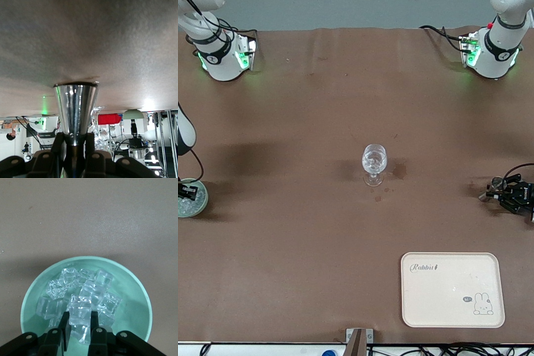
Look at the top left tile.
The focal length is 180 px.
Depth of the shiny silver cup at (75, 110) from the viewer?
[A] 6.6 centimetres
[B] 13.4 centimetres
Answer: B
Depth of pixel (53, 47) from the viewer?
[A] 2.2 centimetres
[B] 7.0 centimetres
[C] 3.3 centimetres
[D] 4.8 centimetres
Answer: B
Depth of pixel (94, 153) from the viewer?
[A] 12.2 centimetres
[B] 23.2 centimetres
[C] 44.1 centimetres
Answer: A
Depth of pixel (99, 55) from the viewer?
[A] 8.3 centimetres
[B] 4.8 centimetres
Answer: A
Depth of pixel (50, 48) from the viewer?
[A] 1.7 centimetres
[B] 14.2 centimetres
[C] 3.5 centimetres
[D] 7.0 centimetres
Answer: D
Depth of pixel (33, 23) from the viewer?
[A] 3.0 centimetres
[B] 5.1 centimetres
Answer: B
